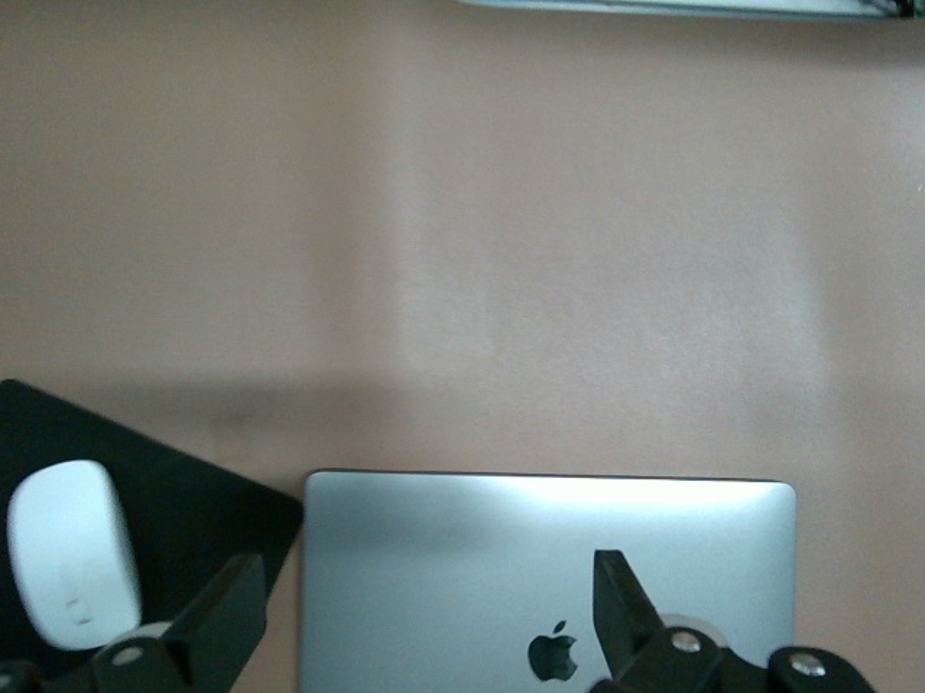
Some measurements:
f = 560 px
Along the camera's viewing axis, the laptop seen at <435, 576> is 0.342 metres out.
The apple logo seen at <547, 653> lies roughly 0.225 metres from the fingertips.
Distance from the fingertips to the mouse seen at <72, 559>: 0.275 metres.
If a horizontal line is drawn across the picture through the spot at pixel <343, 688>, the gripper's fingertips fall above it.
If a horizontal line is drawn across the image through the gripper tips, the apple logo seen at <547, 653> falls below it.
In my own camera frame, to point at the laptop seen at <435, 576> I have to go down.
